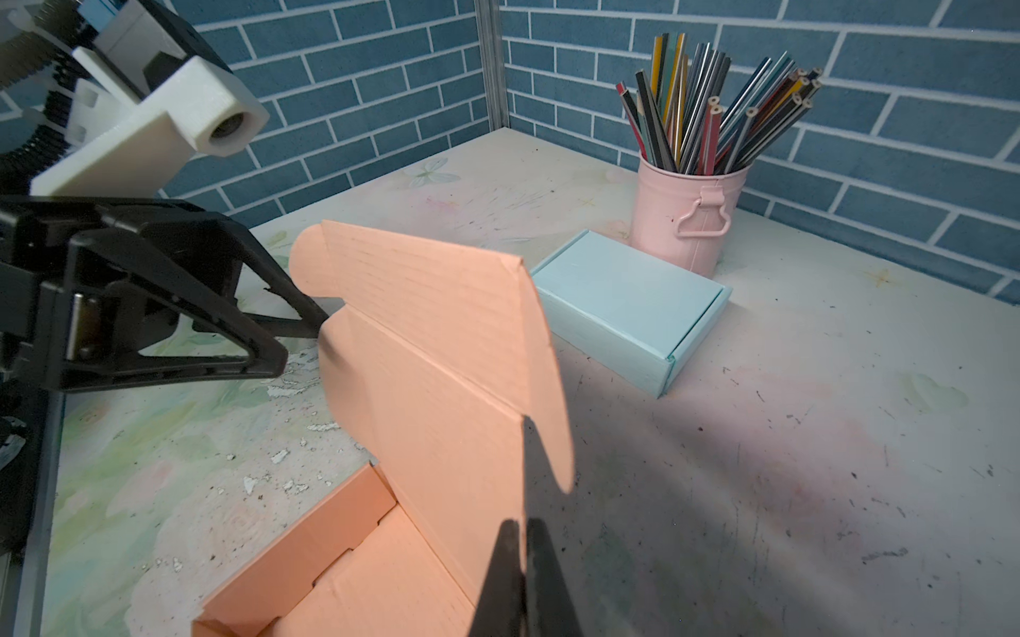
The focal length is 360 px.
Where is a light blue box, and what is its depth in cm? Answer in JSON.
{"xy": [635, 310], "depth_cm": 30.1}
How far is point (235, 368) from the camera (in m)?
0.172
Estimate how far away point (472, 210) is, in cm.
52.7
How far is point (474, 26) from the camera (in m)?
0.684
